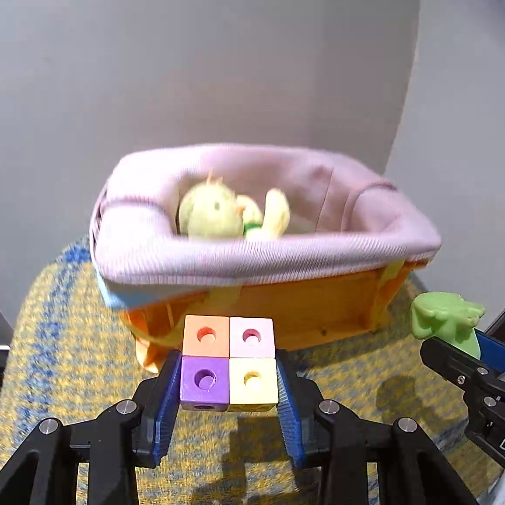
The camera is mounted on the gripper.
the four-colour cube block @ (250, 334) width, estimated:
18 mm
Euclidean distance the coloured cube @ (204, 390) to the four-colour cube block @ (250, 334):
30 mm
